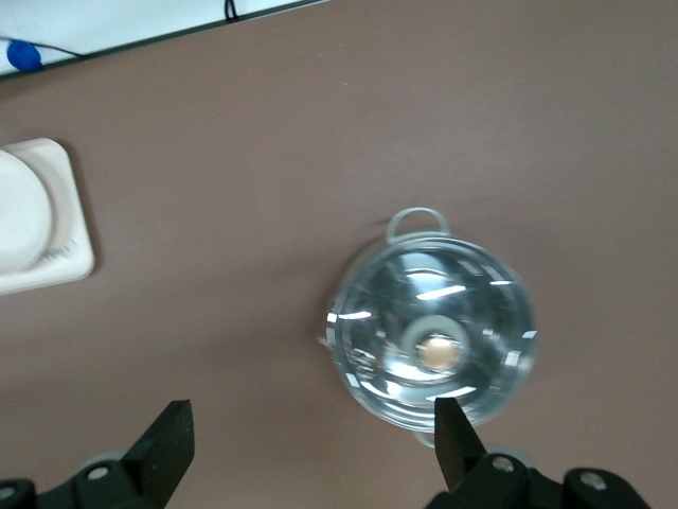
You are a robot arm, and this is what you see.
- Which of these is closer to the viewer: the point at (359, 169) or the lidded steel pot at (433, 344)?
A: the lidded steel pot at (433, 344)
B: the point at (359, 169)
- A
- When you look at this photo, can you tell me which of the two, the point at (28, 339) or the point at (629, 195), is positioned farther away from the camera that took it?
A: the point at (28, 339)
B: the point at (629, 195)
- A
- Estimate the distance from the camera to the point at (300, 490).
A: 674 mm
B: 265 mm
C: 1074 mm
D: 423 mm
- A
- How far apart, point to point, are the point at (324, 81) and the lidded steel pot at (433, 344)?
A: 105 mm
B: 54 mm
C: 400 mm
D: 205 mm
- C
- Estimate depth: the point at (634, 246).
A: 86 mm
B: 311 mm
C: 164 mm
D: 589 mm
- D
